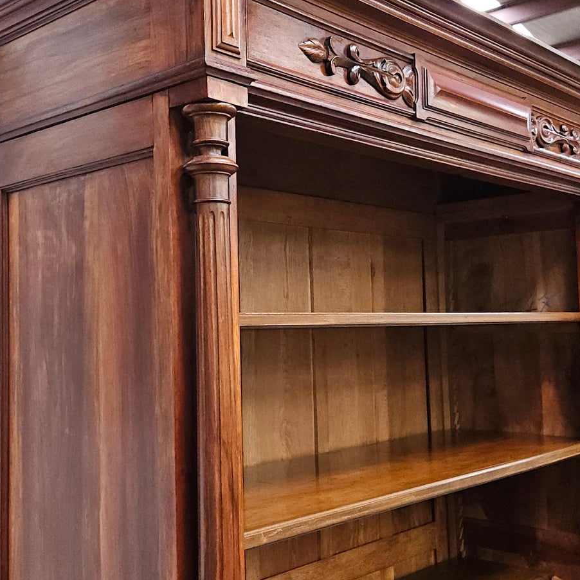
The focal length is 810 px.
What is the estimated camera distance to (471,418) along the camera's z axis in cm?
205

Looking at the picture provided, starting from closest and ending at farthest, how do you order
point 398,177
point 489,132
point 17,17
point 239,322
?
point 239,322, point 17,17, point 489,132, point 398,177

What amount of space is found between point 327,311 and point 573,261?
608 mm

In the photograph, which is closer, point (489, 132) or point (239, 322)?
point (239, 322)

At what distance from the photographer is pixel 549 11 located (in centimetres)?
405

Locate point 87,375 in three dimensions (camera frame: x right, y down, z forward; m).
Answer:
(-0.27, 0.11, 1.07)

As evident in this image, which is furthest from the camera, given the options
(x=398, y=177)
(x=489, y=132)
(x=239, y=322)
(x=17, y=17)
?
(x=398, y=177)

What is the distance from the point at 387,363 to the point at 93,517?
97cm

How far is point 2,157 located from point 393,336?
1022 millimetres

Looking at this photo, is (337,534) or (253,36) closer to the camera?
(253,36)

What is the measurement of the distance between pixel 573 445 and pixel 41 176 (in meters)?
1.25

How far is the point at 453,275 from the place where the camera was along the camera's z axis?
209 centimetres

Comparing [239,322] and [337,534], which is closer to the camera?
[239,322]

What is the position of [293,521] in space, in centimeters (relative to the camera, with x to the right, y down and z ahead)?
(0, 31, 108)

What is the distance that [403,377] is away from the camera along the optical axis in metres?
1.93

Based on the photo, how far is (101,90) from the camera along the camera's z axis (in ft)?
3.46

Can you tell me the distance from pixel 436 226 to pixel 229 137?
1.18m

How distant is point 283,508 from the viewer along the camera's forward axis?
46.2 inches

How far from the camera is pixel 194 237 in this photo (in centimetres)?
96

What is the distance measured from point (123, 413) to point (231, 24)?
0.50 meters

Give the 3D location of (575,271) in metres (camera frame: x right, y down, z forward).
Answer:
(0.66, -0.04, 1.90)

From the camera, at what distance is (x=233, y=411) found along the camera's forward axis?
947 mm

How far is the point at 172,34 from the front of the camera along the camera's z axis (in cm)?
97
